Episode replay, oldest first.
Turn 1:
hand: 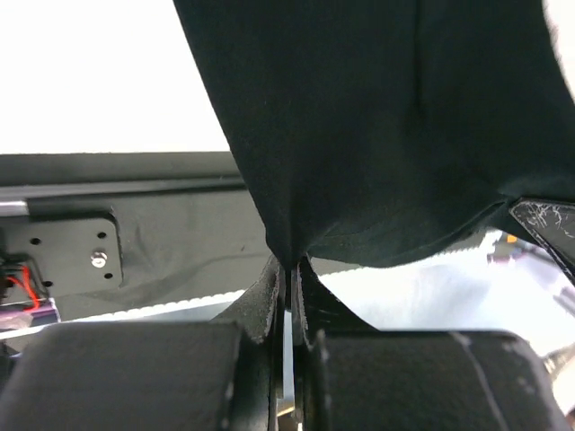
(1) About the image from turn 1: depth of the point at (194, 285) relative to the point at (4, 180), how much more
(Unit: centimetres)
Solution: 10.5cm
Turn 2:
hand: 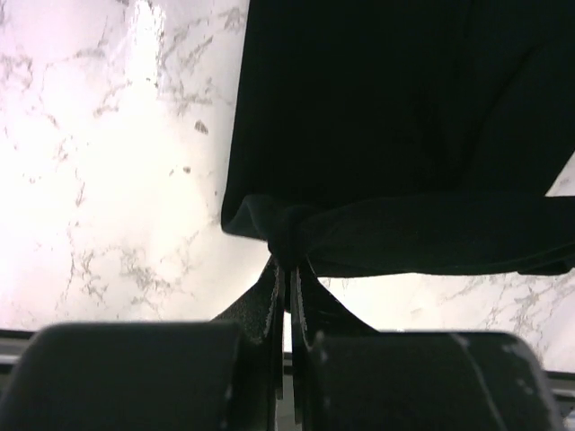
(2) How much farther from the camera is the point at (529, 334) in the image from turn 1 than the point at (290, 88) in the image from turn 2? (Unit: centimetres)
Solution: 57.4cm
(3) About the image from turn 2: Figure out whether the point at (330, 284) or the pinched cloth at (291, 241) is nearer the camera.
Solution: the pinched cloth at (291, 241)
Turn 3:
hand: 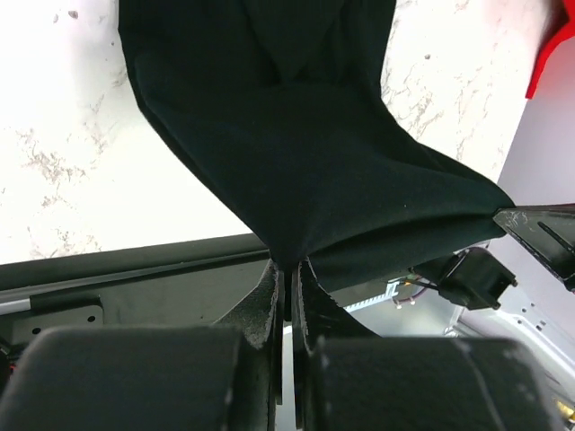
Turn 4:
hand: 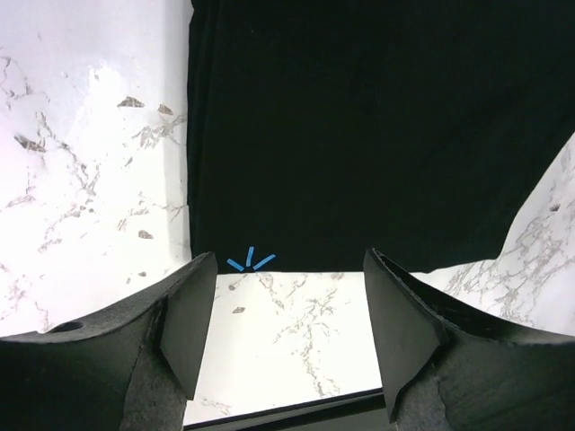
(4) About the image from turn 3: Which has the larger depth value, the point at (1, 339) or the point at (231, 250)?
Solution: the point at (231, 250)
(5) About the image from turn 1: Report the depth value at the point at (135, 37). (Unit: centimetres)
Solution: 20.3cm
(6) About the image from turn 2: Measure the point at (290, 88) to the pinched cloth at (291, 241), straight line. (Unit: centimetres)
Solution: 13.4cm
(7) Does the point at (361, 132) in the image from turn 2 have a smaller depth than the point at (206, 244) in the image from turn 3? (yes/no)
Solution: yes
